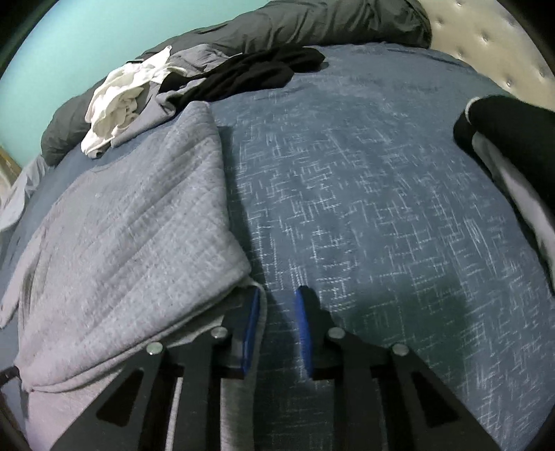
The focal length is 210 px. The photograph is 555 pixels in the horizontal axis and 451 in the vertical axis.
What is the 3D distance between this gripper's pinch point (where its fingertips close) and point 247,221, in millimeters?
60

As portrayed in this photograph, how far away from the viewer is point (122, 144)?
0.343m

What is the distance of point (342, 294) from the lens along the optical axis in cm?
11.4

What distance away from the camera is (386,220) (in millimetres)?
129

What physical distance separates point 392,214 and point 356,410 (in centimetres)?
12.3

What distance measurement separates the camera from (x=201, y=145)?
0.177 meters

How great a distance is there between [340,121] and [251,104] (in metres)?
0.146

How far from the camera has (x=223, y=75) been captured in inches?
12.06

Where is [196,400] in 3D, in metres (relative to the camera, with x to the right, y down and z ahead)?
(-0.024, 0.049, 0.047)

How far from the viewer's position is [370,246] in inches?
4.86

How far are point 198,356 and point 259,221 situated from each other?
105 mm

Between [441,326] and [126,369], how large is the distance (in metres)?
0.152

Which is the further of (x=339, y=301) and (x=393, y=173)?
(x=393, y=173)

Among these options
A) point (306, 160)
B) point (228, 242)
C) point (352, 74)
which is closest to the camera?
point (228, 242)

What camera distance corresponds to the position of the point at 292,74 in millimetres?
307

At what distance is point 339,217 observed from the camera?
0.140 metres

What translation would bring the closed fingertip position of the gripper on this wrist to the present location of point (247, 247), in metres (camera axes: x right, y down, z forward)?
(-0.022, -0.030, 0.015)

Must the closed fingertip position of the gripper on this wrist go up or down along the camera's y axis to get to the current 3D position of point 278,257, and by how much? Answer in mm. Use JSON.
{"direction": "up", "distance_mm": 24}

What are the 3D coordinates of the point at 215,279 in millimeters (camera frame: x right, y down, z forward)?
(-35, 23, 115)

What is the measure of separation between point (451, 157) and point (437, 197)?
6.6 centimetres

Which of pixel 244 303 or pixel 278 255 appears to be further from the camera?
pixel 278 255

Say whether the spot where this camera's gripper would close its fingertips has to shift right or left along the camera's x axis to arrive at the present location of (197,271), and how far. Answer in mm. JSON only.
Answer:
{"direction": "left", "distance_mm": 49}

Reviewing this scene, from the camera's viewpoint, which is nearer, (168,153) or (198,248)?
(198,248)

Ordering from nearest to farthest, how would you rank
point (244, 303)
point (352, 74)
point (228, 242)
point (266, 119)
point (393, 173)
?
1. point (244, 303)
2. point (228, 242)
3. point (393, 173)
4. point (266, 119)
5. point (352, 74)

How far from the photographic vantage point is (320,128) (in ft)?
0.655

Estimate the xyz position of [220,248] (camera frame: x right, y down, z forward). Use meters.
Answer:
(-0.034, 0.006, 0.126)

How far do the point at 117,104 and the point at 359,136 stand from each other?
0.521 metres
